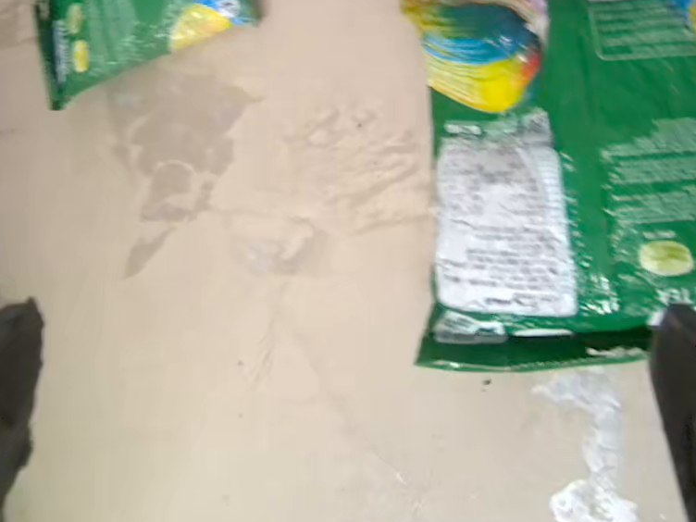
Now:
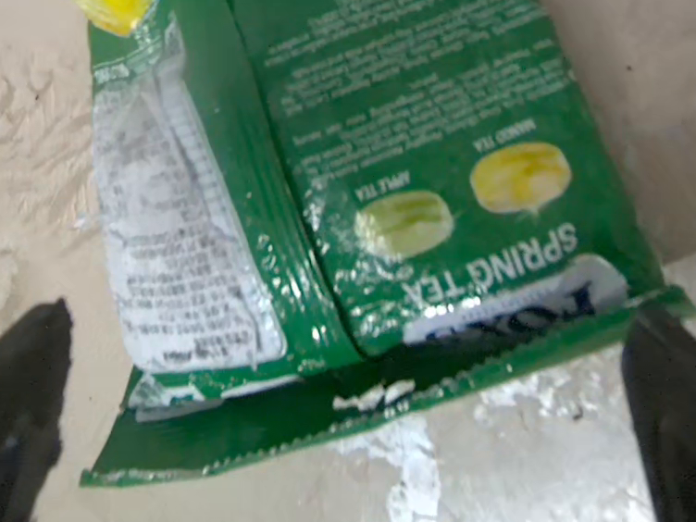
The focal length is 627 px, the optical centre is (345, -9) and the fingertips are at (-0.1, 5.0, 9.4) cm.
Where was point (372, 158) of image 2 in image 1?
[656, 219]
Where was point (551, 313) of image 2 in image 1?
out of view
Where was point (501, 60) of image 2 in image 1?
out of view
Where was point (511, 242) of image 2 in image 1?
out of view
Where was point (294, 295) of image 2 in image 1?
[592, 281]
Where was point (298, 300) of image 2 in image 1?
[593, 284]
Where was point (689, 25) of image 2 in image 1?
out of view
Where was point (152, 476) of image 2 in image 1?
[468, 366]
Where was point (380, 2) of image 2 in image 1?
[674, 141]
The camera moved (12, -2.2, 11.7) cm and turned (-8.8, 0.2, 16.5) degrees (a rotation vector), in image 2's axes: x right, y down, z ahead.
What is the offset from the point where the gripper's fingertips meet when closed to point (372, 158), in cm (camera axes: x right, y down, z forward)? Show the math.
Match in image 1: (656, 219)
Lens distortion: small
Corrected for the turn = (656, 219) rotated by (8.8, -0.2, -16.5) degrees = (680, 24)
Disparity in x = 680 − 372 = 308 px
Pixels from centre = 680 − 345 = 335 px
Depth = (focal length × move right − pixels from centre × move ahead) ÷ disparity = (627 × 12 − 335 × 11.7) ÷ 308 = (7524 − 3919.5) ÷ 308 = 3604.5 ÷ 308 = 11.7 cm
Right of the camera ≈ 0.5 cm
Down from the camera ≈ 2.9 cm
Offset = (right, down, depth) − fingertips = (0.5, 2.9, 11.7) − (-0.1, 5.0, 9.4) = (0.6, -2.1, 2.3) cm
Between the fingers? no
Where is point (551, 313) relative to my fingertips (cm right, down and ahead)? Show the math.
Match in image 1: out of view, so can't triangulate
Estimated depth ≈ 11.3 cm
Right of the camera ≈ 3.7 cm
Down from the camera ≈ 5.4 cm
Offset = (right, down, depth) − fingertips = (3.7, 5.4, 11.3) − (-0.1, 5.0, 9.4) = (3.8, 0.4, 1.9) cm
Between the fingers? maybe
